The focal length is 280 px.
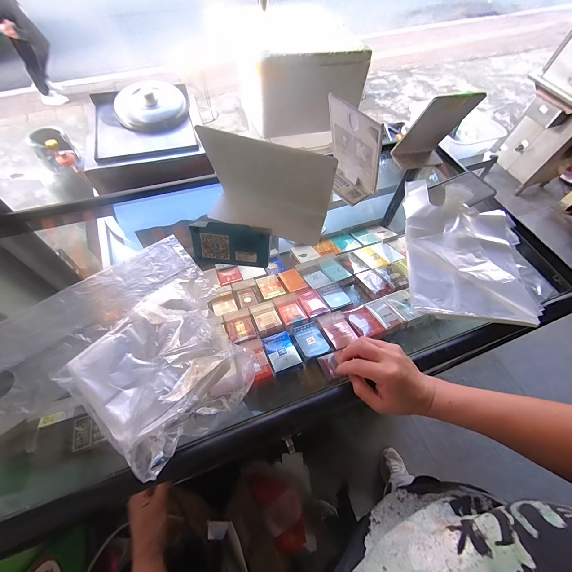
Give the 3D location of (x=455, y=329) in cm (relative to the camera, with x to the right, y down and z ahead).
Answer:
(35.3, 9.0, 58.8)

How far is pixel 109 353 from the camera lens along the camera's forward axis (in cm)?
34.9

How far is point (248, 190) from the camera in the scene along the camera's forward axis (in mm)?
492

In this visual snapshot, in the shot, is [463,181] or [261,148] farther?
[463,181]

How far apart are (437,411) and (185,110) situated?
3.551ft

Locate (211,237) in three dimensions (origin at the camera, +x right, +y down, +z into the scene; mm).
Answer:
(-117, -76, 443)

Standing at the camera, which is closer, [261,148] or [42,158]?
[261,148]

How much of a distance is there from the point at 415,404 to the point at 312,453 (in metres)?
1.016

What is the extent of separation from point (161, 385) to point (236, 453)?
0.617 metres

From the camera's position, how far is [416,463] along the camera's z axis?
1.276 m

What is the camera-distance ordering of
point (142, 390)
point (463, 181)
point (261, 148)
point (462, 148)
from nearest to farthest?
1. point (142, 390)
2. point (261, 148)
3. point (463, 181)
4. point (462, 148)

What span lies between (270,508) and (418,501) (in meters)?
0.926

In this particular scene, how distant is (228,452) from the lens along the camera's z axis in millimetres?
815

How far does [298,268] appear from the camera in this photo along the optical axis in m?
0.783

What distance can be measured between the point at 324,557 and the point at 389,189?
1.327 m

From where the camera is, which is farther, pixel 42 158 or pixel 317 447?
pixel 42 158

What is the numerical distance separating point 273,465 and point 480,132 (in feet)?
5.864

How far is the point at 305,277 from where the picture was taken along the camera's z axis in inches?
29.64

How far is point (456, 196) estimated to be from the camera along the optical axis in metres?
0.532

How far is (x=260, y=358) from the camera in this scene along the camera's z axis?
0.552 m

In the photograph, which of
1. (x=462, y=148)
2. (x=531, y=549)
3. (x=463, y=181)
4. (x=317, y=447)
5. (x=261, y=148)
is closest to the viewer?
(x=531, y=549)

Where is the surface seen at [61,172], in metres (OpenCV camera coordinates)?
(-1.266, -0.643, 1.595)

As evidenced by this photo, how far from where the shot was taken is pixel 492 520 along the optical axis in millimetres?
227
